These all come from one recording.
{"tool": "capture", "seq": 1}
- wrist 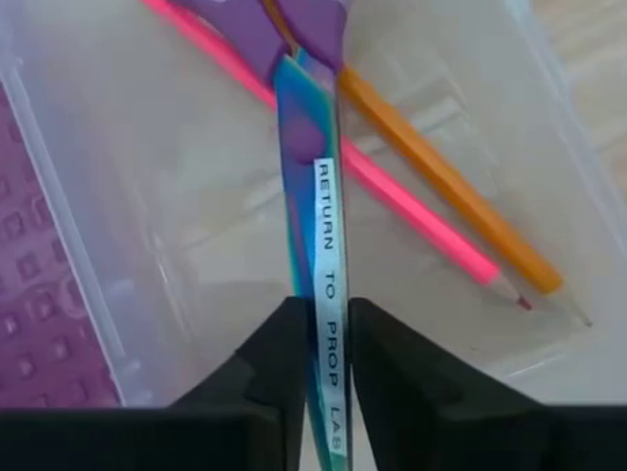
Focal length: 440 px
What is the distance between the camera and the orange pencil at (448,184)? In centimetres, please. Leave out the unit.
13.9

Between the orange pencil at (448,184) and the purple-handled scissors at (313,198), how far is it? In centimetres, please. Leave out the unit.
5.1

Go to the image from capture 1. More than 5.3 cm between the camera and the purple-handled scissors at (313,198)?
yes

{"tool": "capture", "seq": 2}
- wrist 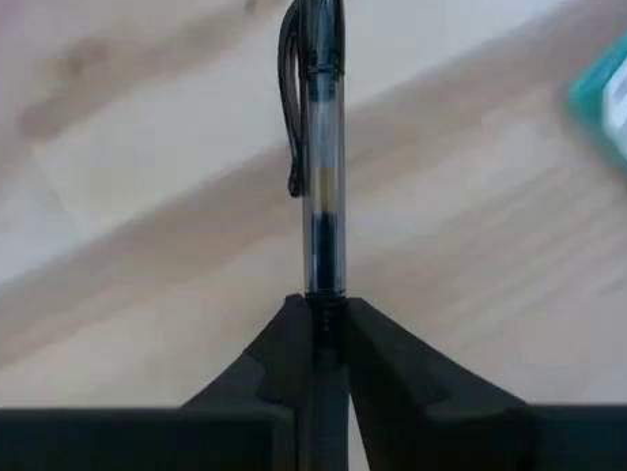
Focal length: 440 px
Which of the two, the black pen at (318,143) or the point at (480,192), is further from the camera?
point at (480,192)

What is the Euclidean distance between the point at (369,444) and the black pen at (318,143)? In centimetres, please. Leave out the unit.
6.3

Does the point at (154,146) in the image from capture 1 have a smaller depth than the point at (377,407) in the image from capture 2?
no

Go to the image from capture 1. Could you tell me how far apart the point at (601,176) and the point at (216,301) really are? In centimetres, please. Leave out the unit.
12.8

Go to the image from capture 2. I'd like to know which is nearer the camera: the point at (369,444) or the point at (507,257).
point at (369,444)

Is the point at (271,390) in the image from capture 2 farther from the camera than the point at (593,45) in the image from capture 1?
no

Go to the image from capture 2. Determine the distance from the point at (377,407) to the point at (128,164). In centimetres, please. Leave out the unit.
11.4

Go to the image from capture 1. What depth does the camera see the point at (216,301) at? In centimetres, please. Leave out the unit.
15.1

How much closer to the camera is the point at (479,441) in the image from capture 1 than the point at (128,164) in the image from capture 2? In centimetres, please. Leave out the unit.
9.8

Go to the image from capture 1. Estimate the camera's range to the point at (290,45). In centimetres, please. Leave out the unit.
13.3

